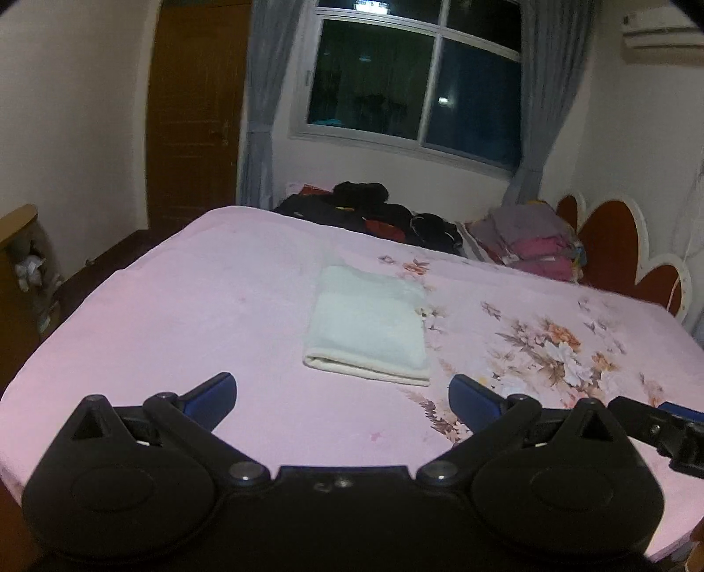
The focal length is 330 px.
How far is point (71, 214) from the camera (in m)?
1.604
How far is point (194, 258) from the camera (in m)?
0.622
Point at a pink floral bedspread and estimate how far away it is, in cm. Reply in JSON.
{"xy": [223, 296], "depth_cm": 54.0}
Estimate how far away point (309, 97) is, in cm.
194.0
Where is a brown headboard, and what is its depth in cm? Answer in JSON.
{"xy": [612, 233], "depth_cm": 141.7}
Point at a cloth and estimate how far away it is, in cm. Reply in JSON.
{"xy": [365, 330], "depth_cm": 53.1}
